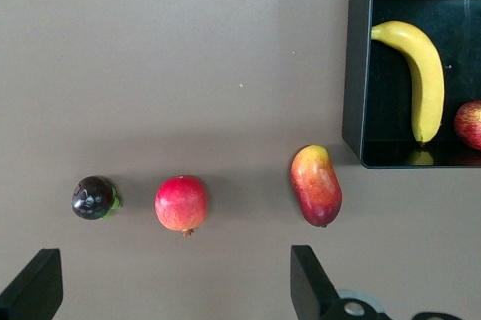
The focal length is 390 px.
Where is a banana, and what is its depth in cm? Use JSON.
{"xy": [401, 35], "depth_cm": 52.6}
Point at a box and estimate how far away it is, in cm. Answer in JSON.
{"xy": [467, 12], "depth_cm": 55.2}
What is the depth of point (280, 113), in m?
0.580
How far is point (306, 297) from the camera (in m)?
0.126
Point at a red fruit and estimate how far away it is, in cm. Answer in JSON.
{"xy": [180, 200], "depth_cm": 53.7}
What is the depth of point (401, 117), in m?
0.579
